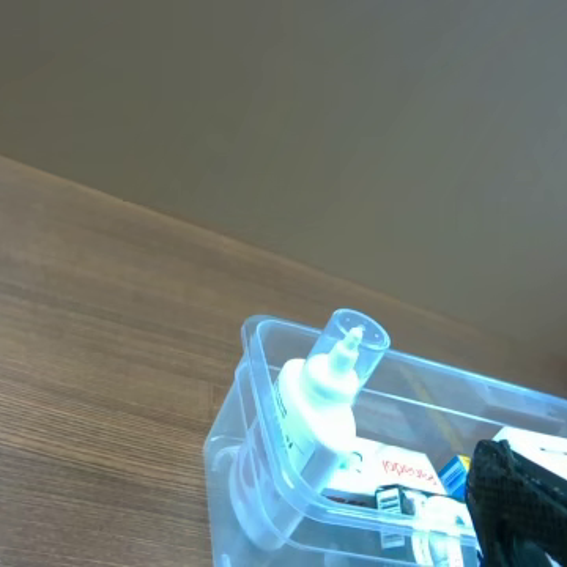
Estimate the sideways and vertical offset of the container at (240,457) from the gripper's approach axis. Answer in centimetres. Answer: 0.9 to the right, then 12.7 down
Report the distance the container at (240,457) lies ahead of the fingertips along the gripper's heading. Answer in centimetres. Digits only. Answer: 13.0
